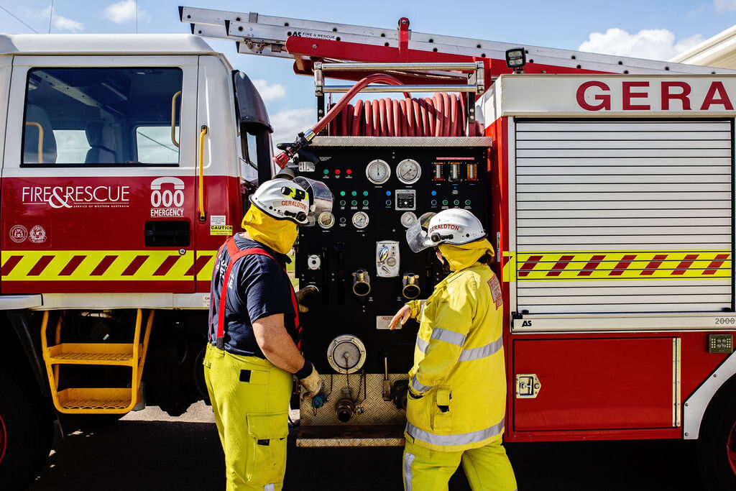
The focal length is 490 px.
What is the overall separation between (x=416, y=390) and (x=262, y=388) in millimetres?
815

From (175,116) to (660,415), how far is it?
366cm

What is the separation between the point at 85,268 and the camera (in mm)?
3100

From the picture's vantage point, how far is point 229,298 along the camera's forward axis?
245 cm

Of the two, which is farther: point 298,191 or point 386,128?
point 386,128

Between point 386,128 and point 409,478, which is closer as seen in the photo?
point 409,478

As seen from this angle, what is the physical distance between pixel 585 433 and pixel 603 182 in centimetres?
159

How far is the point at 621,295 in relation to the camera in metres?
3.10

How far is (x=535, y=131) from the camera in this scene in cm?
309

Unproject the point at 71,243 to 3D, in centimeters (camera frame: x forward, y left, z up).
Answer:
(309, 187, 1)

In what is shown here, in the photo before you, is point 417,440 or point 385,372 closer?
point 417,440

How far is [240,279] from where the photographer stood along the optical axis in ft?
7.91

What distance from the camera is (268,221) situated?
2512 millimetres

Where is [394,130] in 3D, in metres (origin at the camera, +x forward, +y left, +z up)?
(3.38, -0.19, 0.79)

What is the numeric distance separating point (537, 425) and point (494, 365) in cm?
77

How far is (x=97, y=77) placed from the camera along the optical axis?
126 inches

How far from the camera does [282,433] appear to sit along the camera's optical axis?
2461 mm

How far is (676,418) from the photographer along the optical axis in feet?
10.2

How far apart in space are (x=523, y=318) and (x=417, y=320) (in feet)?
2.24

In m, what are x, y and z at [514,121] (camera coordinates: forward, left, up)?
(3.07, -0.92, 0.78)

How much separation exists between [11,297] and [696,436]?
14.4ft
